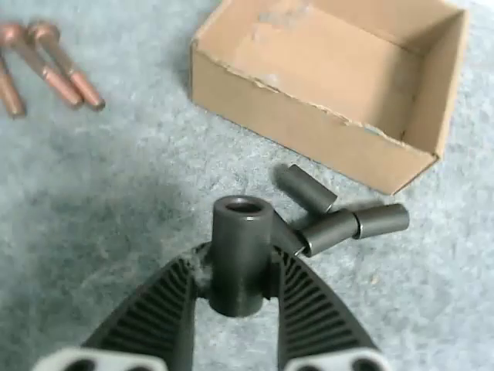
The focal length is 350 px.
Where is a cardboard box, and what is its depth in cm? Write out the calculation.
Location: (309, 131)
Opposite edges: (191, 97), (454, 97)
Apparent size = 454 - 191 = 263 px
Actual size ≈ 16.6 cm
Depth = focal length * actual size / apparent size = 350 * 16.6 / 263 = 22.1 cm
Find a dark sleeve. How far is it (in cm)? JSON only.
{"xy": [240, 232], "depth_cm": 10.0}
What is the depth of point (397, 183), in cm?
21.4
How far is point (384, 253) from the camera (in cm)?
21.6
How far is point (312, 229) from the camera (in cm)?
20.0
